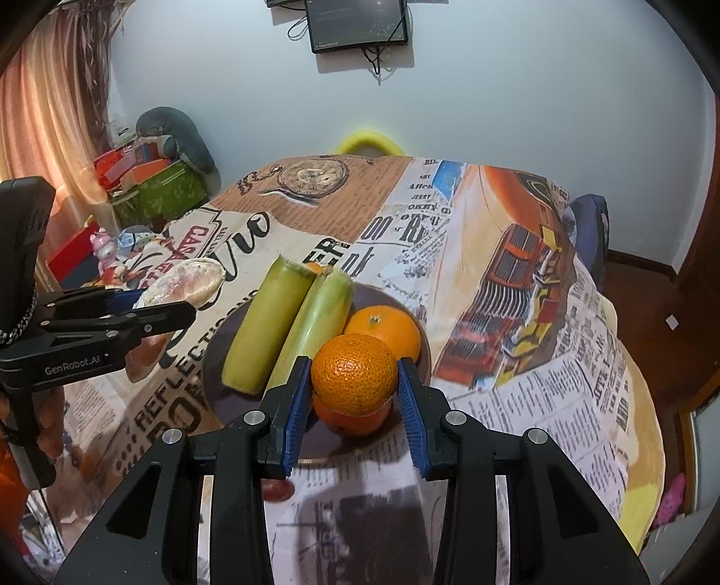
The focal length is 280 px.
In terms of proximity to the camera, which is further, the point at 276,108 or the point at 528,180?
the point at 276,108

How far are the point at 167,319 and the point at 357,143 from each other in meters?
1.179

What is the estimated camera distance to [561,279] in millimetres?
271

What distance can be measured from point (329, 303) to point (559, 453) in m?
0.166

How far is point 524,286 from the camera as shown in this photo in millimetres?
269

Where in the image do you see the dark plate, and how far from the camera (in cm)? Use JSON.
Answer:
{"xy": [216, 396], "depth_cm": 19.2}

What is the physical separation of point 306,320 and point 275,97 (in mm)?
1305

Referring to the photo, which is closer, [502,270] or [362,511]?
[362,511]

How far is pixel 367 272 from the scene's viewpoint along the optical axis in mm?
316

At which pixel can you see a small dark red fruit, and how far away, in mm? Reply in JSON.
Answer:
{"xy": [277, 491], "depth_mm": 145}

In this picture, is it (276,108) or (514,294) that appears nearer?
(514,294)

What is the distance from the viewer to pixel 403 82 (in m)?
0.874

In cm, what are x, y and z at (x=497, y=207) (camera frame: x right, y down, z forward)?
(20.8, -12.9, 34.3)

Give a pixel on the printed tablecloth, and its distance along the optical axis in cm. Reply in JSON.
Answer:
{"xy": [518, 369], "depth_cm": 19.8}

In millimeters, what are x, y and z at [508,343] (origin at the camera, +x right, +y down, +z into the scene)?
(139, 40, 217)

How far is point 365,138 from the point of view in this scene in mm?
1065

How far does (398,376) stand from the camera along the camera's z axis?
109 millimetres

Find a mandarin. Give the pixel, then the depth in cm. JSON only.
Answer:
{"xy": [354, 374], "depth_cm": 10.1}

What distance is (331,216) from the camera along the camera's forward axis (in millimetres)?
408

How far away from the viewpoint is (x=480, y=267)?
0.286 m

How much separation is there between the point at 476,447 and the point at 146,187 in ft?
5.066
